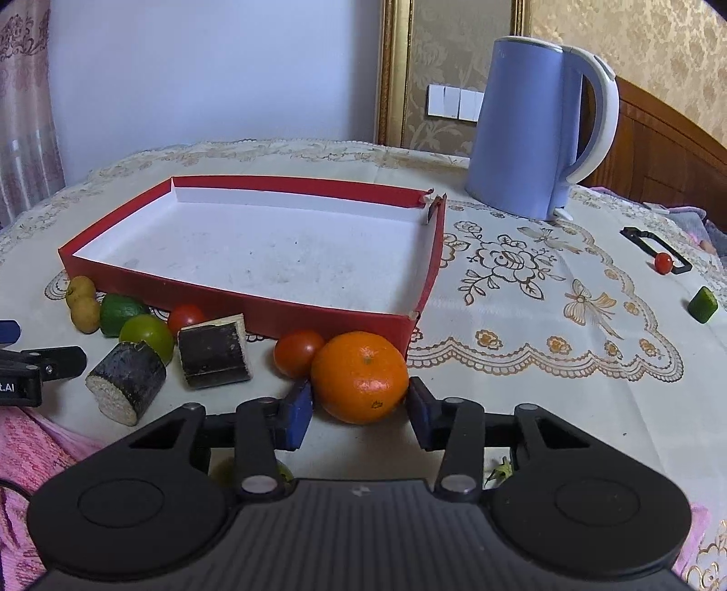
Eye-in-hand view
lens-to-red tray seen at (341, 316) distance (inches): 6.6
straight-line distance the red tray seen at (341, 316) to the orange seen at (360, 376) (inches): 1.8
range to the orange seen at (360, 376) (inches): 4.9
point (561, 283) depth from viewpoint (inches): 10.0
